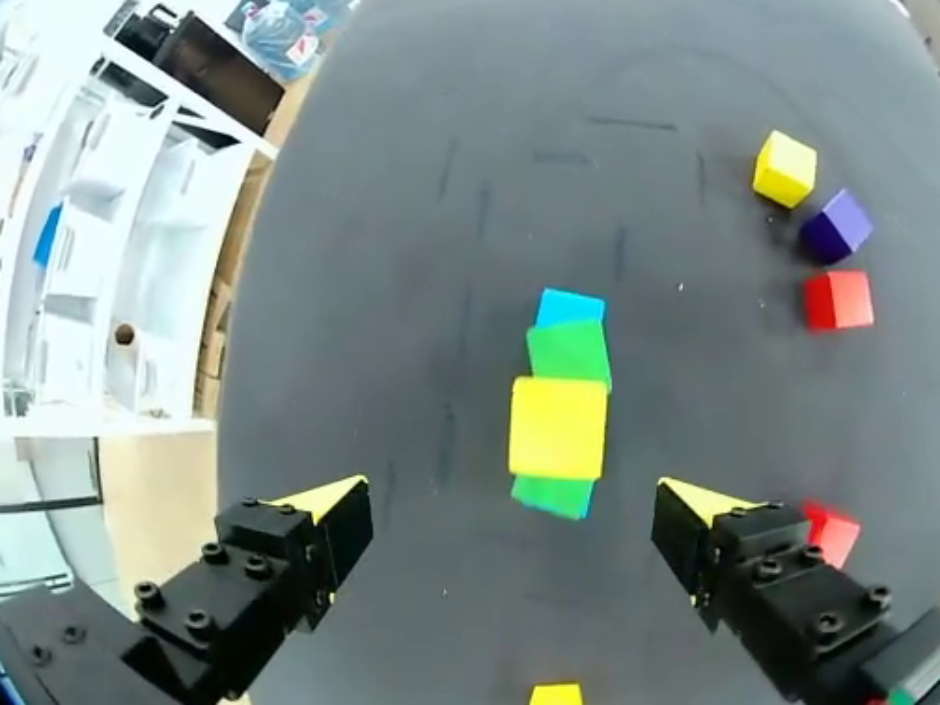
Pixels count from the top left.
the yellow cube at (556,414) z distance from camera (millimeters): 125
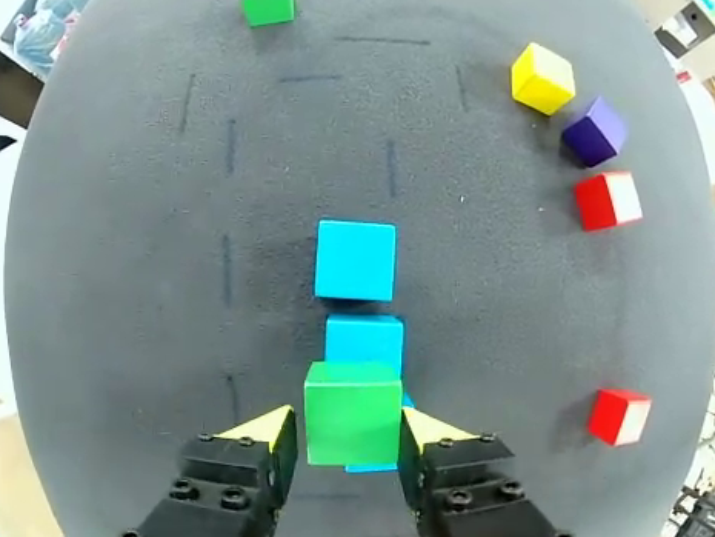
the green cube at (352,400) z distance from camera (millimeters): 94
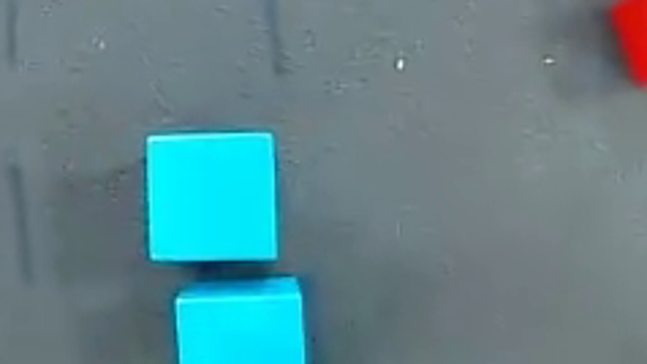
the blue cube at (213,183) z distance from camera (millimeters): 134
